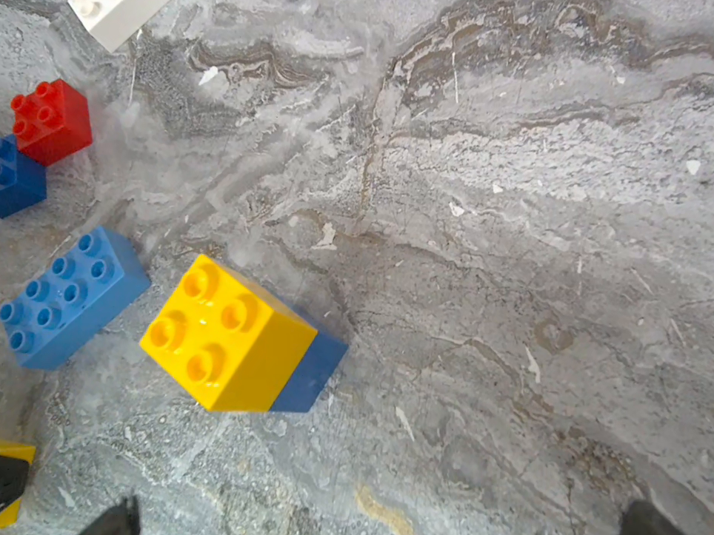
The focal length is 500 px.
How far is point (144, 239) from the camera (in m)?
0.259
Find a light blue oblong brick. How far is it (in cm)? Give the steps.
Location: (72, 299)
Edge pixels: (47, 271), (98, 330)
Apparent size = sqrt((98 - 47)^2 + (330 - 271)^2) = 78 px
True size ≈ 3.6 cm
Depth = focal length * true size / apparent size = 500 * 3.6 / 78 = 23.1 cm
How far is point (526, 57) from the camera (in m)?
0.235
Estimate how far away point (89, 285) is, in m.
0.236
